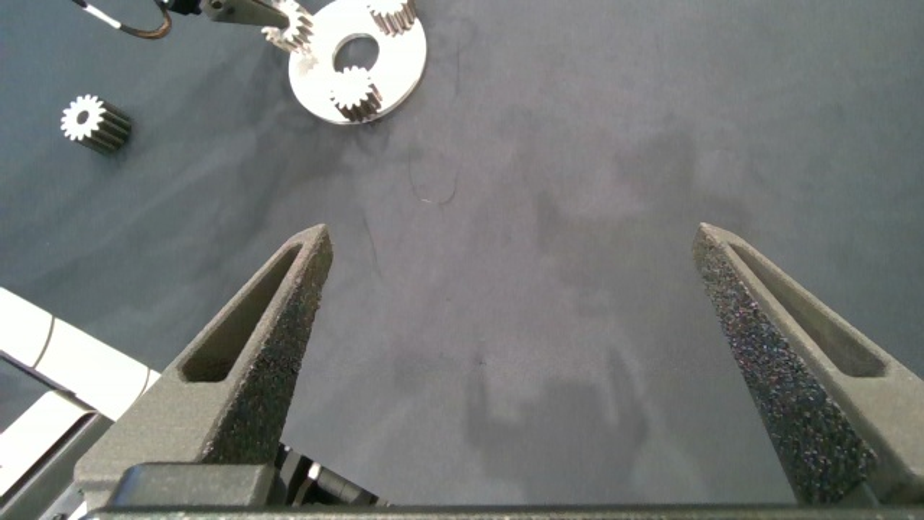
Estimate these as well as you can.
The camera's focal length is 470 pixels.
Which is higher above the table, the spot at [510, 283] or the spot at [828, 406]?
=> the spot at [828, 406]
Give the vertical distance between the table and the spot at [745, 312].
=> 265 millimeters
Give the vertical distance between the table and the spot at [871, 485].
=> 292 millimeters
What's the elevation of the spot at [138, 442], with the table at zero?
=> 312 millimeters
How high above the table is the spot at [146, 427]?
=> 311 millimeters
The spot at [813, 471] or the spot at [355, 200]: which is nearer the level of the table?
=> the spot at [355, 200]
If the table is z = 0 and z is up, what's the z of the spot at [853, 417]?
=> 291 millimeters
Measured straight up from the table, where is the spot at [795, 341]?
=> 280 millimeters
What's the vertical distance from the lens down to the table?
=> 374 millimeters
